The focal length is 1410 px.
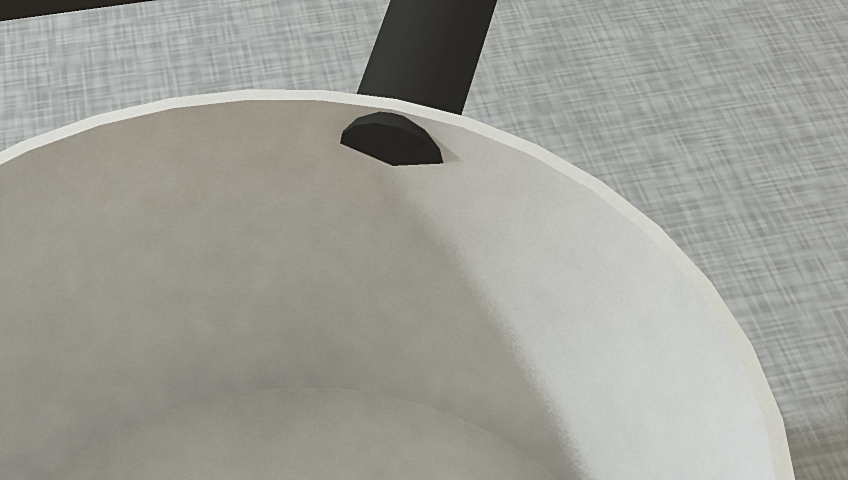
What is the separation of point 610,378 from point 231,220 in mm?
85

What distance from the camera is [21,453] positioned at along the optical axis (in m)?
0.31

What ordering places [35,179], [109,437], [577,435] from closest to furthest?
[35,179]
[577,435]
[109,437]

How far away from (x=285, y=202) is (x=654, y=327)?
8.3 cm

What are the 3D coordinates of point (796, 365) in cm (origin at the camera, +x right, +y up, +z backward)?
(9.3, -3.1, -35.0)

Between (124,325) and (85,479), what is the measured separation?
40 millimetres

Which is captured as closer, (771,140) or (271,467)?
(271,467)

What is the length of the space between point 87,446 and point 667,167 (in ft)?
0.58

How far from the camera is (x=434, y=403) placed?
0.34m

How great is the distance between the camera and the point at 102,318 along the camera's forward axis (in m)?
0.30

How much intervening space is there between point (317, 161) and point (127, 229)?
42 mm

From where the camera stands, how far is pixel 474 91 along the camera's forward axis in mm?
417

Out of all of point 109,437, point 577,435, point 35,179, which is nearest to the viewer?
point 35,179

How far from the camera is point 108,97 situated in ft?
1.36

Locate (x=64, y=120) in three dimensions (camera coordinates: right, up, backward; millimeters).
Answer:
(-104, 35, -408)

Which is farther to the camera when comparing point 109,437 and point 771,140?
point 771,140

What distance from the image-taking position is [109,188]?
0.921 ft

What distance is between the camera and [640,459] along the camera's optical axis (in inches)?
11.24

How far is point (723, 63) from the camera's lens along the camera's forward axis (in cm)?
42.6

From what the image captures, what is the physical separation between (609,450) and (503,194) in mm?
62

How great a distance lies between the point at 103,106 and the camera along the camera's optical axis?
0.41 metres

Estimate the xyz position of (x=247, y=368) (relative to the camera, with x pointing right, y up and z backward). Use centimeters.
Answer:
(-4.2, -3.0, -33.3)

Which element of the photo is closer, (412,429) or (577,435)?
(577,435)
